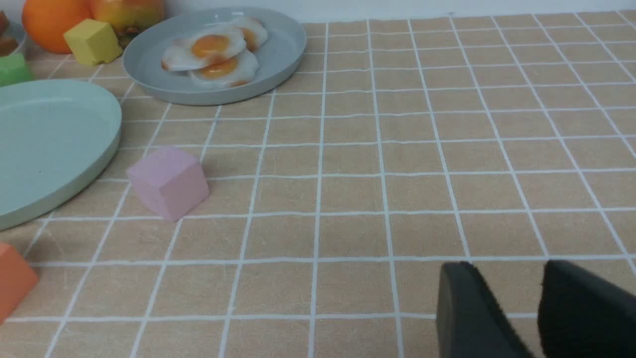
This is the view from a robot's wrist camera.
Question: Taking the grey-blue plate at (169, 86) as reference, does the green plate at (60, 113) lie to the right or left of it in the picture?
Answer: left

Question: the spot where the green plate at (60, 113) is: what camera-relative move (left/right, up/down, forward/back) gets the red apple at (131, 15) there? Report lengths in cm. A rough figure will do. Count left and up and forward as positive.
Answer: (+4, -11, -7)

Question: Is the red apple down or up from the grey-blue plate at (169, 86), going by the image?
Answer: up

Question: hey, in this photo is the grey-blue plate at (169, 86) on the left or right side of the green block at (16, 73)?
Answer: right

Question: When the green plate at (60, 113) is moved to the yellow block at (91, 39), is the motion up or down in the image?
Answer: up

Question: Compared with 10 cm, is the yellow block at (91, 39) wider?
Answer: No.

